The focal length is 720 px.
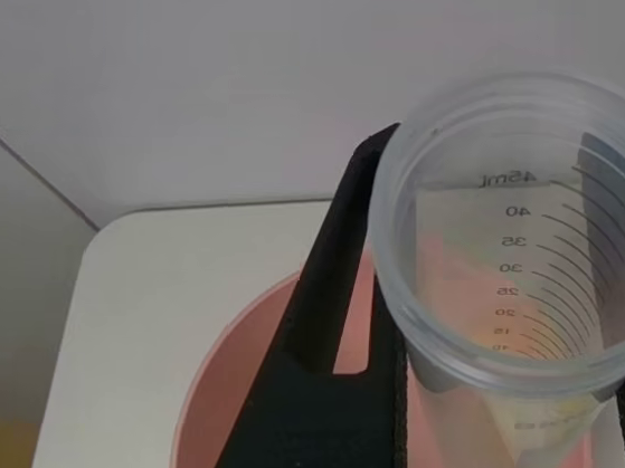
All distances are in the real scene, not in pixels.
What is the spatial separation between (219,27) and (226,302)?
0.526 ft

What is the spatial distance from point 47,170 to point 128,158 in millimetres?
44

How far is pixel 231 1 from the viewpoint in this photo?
0.259m

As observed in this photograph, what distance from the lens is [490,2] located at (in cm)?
24.8

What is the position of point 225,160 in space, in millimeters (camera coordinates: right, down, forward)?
(-41, -36, 363)

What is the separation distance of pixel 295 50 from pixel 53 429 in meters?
0.224

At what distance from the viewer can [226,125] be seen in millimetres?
334

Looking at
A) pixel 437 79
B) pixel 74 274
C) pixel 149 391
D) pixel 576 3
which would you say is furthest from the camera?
pixel 74 274

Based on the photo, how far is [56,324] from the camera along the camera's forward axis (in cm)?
62.1

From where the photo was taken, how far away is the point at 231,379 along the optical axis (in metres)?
0.300

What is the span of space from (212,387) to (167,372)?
3.68 inches

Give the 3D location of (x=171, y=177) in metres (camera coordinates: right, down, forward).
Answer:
(-0.069, -0.030, 0.382)

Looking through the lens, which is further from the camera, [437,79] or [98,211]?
[98,211]

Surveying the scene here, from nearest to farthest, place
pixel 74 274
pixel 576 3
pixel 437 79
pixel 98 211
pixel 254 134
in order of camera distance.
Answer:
pixel 576 3 → pixel 437 79 → pixel 254 134 → pixel 98 211 → pixel 74 274

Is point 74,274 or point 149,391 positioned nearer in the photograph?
point 149,391

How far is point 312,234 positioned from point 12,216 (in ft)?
0.556

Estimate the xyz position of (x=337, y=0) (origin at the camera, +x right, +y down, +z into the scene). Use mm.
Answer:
(9, -83, 254)

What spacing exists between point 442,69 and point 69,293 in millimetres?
361

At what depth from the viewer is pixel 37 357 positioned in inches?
28.23

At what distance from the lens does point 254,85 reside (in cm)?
30.4

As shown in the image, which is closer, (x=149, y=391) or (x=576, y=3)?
(x=576, y=3)

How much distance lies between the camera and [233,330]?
29.4 cm

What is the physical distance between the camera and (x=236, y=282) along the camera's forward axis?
1.282ft
